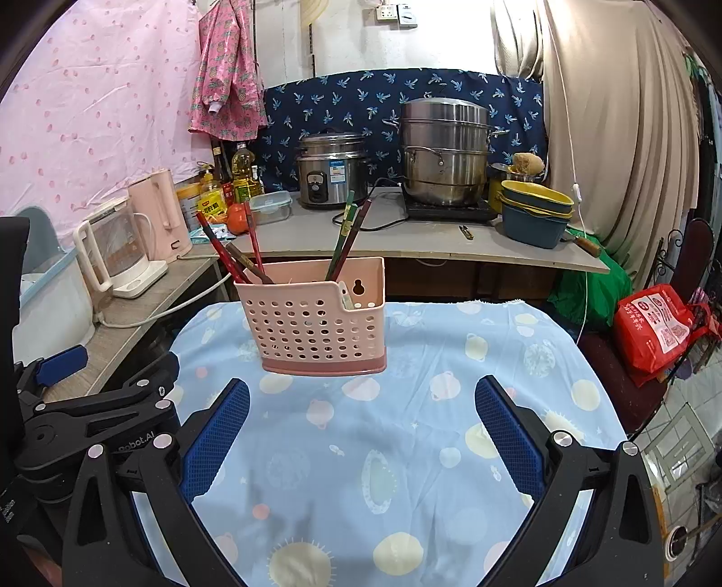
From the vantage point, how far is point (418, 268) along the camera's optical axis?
30.10 inches

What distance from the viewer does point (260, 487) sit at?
245 mm

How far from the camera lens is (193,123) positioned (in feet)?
2.441

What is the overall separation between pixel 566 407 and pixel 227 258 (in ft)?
1.568

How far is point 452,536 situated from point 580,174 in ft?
3.855

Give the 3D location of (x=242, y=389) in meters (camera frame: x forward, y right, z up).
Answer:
(0.094, -0.045, -0.032)

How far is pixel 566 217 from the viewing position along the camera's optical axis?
0.560m

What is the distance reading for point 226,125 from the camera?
908 millimetres

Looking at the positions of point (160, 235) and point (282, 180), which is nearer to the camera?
point (160, 235)

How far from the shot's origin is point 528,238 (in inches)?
25.56

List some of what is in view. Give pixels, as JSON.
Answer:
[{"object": "red bag", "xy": [654, 325]}]

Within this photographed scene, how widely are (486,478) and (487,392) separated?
221mm

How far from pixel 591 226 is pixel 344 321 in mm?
1157

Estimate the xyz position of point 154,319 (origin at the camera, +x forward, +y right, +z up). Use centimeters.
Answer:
(42.5, -39.8, -3.1)

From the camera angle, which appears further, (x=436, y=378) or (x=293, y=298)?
(x=436, y=378)

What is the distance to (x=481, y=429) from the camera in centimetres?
28.9

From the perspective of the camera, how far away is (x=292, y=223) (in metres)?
0.831

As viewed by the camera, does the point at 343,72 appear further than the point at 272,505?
Yes
